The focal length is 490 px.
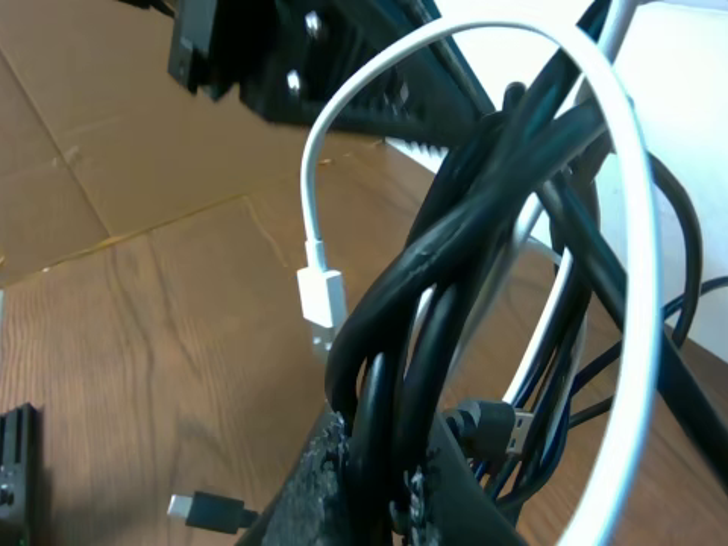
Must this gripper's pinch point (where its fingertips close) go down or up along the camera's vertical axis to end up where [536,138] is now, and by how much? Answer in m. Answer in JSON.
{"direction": "up", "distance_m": 0.056}

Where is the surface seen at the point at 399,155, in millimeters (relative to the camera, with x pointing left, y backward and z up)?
(-77, -1059, 253)

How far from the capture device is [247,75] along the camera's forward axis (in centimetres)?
18.1

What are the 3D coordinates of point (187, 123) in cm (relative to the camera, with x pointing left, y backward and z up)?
(32.4, -90.2, 27.5)

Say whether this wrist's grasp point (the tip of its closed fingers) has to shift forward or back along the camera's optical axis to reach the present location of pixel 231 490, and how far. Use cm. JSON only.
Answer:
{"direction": "forward", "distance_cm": 43.2}

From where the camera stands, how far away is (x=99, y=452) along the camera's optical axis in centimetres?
58.9

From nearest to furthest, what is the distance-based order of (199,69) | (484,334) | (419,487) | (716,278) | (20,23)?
(419,487)
(199,69)
(716,278)
(484,334)
(20,23)

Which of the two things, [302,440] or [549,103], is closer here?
[549,103]

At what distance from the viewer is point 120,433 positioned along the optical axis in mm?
605

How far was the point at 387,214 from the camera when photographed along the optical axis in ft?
2.918

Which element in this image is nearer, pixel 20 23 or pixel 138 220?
pixel 20 23

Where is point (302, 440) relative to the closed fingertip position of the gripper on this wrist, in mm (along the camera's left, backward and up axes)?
(70, -466, -157)

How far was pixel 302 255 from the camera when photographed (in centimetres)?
83.3

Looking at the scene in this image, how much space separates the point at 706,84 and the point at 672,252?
0.188 metres

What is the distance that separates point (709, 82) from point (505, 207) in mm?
502

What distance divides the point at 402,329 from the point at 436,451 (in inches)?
0.77

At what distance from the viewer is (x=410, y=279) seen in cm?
7.9

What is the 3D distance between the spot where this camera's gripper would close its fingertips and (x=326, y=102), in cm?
12.6

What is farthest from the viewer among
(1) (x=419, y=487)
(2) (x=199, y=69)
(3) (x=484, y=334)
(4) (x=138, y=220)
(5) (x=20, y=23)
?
(4) (x=138, y=220)

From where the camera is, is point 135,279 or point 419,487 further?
point 135,279

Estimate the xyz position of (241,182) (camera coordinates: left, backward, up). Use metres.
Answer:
(0.251, -1.017, 0.186)

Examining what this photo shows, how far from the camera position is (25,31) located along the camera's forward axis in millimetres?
724

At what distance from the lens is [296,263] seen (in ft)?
2.691

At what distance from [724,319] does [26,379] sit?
0.902m

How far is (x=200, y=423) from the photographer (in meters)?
0.599

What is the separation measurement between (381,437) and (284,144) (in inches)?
39.06

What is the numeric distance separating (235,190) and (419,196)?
1.253ft
